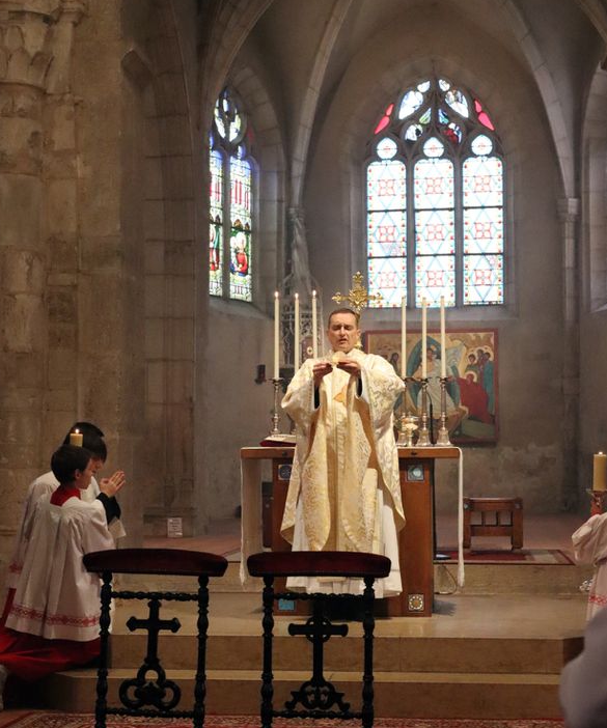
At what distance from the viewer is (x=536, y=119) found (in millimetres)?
19105

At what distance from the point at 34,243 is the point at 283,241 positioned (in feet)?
31.0

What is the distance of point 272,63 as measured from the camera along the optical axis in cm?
1811

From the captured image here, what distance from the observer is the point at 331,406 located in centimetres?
781

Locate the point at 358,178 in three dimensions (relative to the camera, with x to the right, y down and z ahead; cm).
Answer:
(92, -311, 1985)

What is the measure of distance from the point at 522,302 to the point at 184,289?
22.2 feet

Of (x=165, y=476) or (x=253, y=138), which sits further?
(x=253, y=138)

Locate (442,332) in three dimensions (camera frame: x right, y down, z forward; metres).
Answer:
(0.94, -0.21, 7.96)

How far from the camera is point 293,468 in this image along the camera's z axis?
7.92 m

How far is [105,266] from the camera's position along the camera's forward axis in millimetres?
9658

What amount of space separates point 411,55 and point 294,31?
2.82 metres

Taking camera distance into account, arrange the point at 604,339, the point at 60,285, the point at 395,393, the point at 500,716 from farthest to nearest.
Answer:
the point at 604,339, the point at 60,285, the point at 395,393, the point at 500,716

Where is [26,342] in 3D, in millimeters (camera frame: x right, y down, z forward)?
(-2208, -170, 9442)

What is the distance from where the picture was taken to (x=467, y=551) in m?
11.7

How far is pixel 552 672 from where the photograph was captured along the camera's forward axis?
6943mm

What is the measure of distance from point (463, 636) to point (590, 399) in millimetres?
11533

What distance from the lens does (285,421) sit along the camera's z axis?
61.3 ft

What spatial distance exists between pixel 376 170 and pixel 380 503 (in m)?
13.0

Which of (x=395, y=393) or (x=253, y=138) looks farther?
(x=253, y=138)

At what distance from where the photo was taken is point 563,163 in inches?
725

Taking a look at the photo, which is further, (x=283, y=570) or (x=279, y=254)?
(x=279, y=254)

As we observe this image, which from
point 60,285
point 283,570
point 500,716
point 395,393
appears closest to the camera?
point 283,570

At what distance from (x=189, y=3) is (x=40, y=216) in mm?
5517
